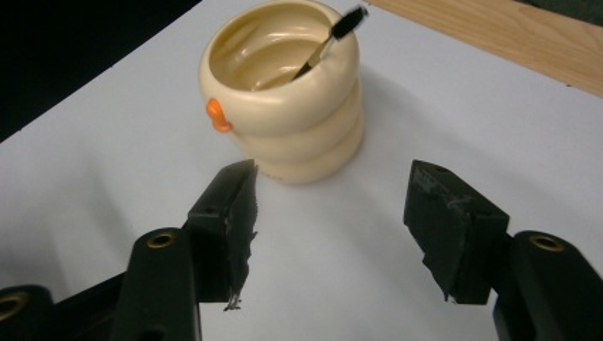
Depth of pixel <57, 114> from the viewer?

14.1 in

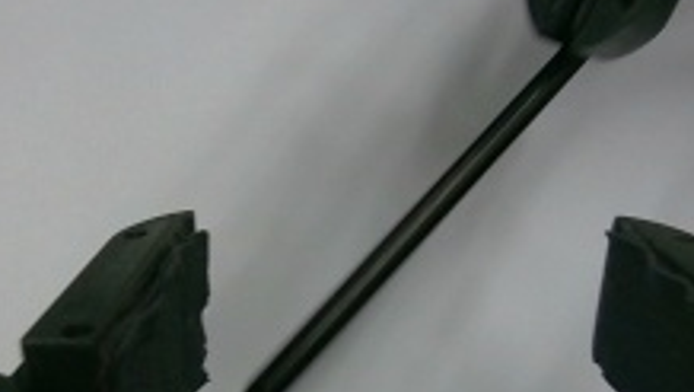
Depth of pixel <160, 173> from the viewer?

9.0 in

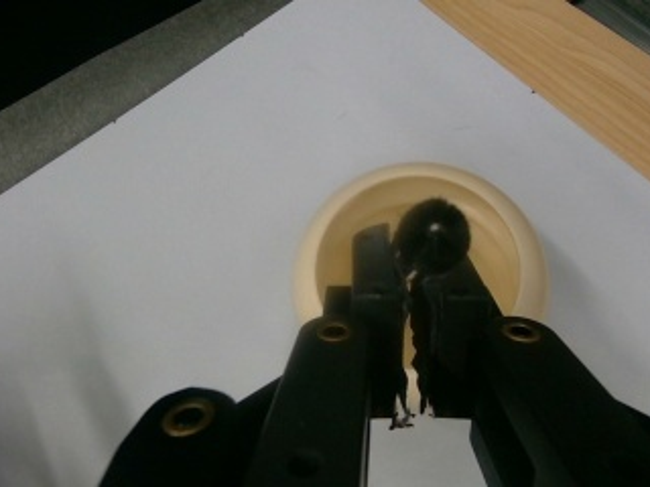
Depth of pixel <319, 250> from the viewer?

7.0 in

